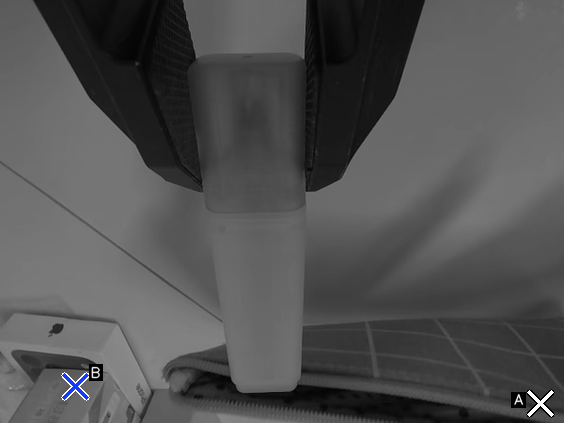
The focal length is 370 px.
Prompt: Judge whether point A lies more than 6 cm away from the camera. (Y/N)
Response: Y

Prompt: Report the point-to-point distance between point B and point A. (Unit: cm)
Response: 31.6 cm

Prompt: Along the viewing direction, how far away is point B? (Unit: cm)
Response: 29.8 cm

